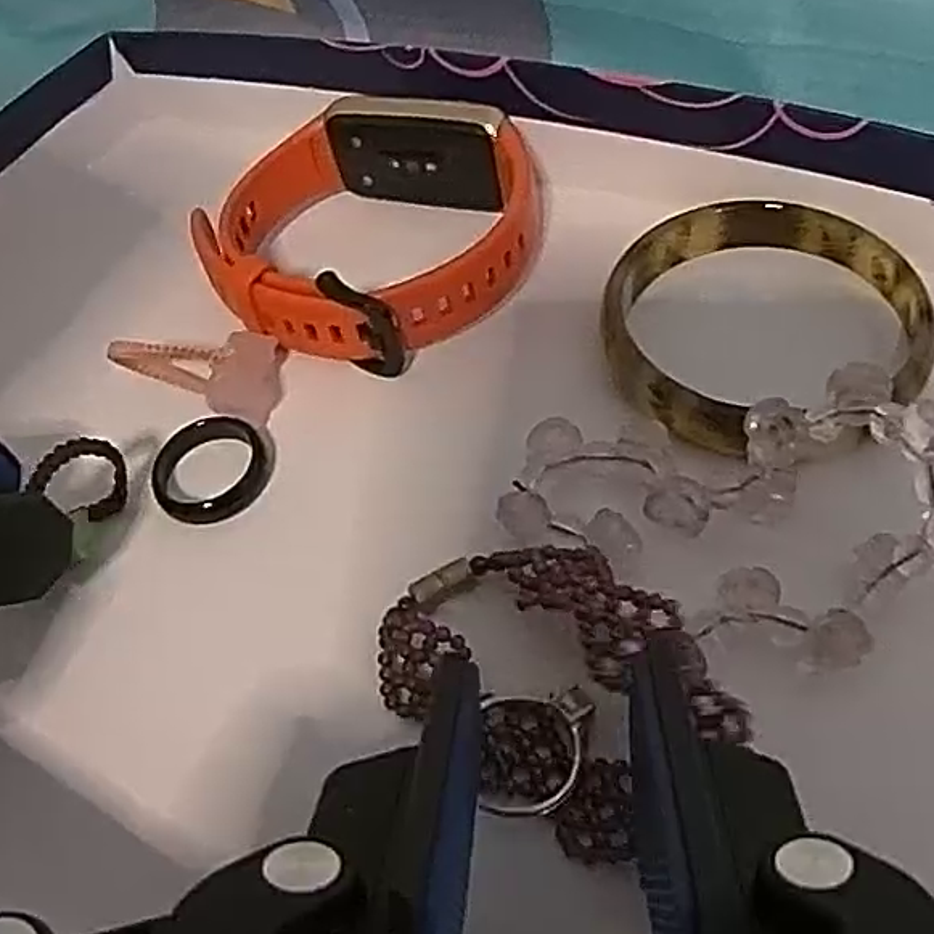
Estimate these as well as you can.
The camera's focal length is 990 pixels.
(1) How wide is the orange watch, for grasping purposes (cm)?
Solution: Best guess: 6.7 centimetres.
(2) Depth reading at the orange watch (cm)?
Solution: Somewhere near 20.1 centimetres.
(3) Tell me how far into the scene the pink hair clip sits, measured from the camera. [cm]
Solution: Somewhere near 18.1 centimetres.
